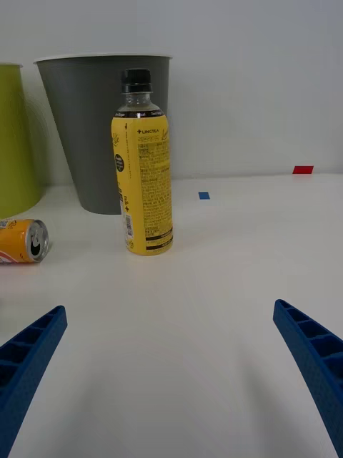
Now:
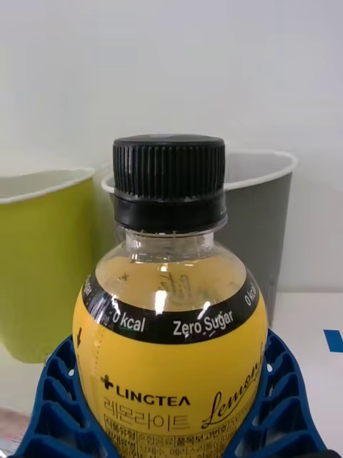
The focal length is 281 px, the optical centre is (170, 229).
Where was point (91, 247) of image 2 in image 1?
[24, 131]
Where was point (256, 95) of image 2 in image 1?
[150, 19]
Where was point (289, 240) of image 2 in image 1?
[179, 139]
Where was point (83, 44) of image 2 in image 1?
out of view
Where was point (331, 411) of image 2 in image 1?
[194, 218]
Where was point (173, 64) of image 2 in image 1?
out of view
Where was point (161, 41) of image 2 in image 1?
out of view
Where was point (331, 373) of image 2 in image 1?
[198, 207]
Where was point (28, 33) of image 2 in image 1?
out of view
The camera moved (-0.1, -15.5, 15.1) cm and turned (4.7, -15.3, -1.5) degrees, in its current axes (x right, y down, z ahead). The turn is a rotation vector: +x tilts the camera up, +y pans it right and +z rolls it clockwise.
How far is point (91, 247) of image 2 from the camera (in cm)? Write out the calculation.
In image 1: (24, 131)
Lens distortion: small
With the camera's turn undone = (24, 131) rotated by (-4.7, 15.3, 1.5) degrees = (114, 161)
Disparity in y = 161 - 247 = -86 px
Pixels from centre = 161 - 229 = -68 px
Depth = (focal length * move down - pixels from centre * move ahead) / disparity = (281 * (-15.5) - (-68) * 15.1) / (-86) = (-4355.5 - (-1026.8)) / (-86) = -3328.7 / (-86) = 38.7 cm
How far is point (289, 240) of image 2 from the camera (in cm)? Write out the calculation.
In image 1: (179, 139)
Lens distortion: small
With the camera's turn undone = (179, 139) rotated by (-4.7, 15.3, 1.5) degrees = (258, 162)
Disparity in y = 162 - 240 = -78 px
Pixels from centre = 162 - 229 = -67 px
Depth = (focal length * move down - pixels from centre * move ahead) / disparity = (281 * (-15.5) - (-67) * 15.1) / (-78) = (-4355.5 - (-1011.7)) / (-78) = -3343.8 / (-78) = 42.9 cm
